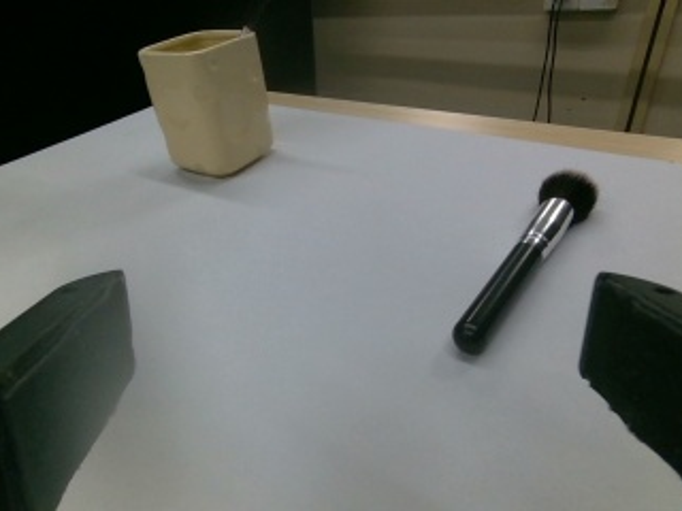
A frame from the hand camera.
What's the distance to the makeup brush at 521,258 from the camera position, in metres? 0.254 metres
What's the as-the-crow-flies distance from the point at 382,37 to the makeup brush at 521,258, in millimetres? 1473 millimetres
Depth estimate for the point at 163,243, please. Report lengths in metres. 0.329 metres
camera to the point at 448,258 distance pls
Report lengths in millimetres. 286 millimetres
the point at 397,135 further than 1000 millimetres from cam no
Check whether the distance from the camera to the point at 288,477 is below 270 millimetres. yes
